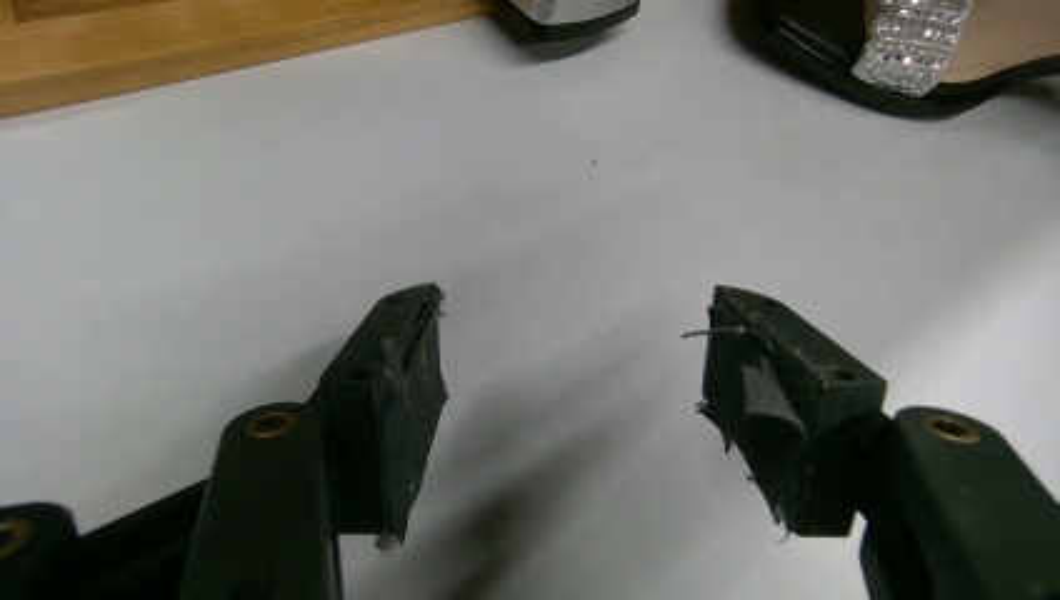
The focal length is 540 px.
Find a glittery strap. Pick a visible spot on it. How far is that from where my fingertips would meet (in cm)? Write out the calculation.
Where the fingertips would meet: pixel (576, 336), depth ≈ 11.4 cm
Glittery strap: pixel (911, 48), depth ≈ 19.6 cm
Forward = object depth - fingertip depth = 19.6 - 11.4 = 8.2 cm
Right of the fingertips ≈ 12.9 cm
Down from the fingertips ≈ -9.9 cm
Straight-line distance = √(forward² + right² + down²) = √(8.2² + 12.9² + (-9.9)²) = 18.2 cm
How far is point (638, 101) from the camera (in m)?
0.19
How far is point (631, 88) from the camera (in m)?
0.19
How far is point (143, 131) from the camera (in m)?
0.14
